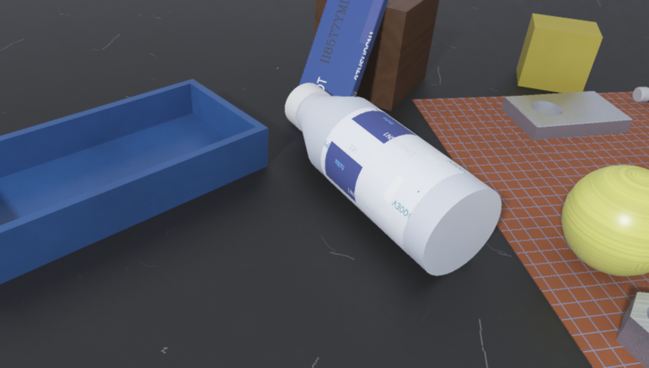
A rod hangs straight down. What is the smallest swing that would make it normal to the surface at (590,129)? 90°
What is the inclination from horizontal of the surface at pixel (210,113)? 90°
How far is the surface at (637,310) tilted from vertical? 90°
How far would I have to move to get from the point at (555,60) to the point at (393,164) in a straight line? 9.9 in
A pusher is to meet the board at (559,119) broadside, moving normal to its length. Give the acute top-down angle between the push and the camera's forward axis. 14°
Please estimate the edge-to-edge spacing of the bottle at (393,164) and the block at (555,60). 7.3 in
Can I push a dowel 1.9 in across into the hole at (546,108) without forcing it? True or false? false
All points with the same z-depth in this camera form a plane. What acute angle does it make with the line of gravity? 36°
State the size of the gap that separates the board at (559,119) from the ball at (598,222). 3.8 in
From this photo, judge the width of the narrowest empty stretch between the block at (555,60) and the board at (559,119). 0.5 in
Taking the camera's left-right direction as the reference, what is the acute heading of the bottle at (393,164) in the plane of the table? 57°
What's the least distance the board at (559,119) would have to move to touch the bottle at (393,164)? 4.8 in
